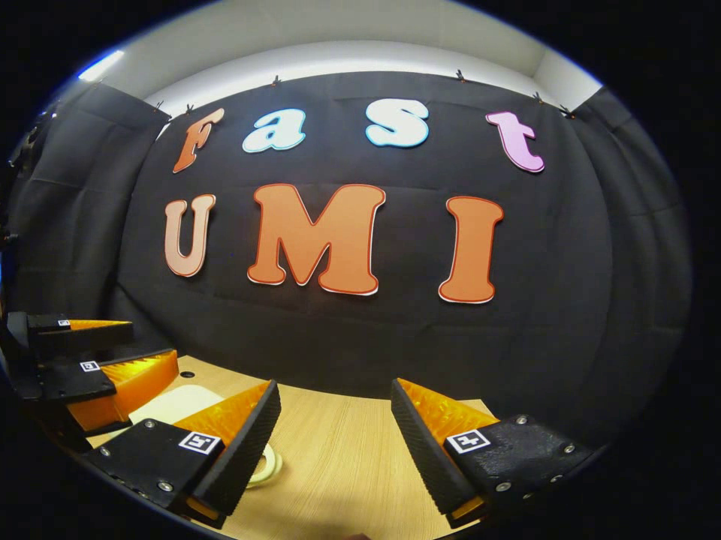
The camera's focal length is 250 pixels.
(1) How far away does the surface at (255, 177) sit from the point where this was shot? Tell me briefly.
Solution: Roughly 61.0 centimeters.
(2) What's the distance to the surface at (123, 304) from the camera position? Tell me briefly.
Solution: About 71.5 centimeters from the camera.
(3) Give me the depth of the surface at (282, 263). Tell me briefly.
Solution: About 60.7 centimeters from the camera.
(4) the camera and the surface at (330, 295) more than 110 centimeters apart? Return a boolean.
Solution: false
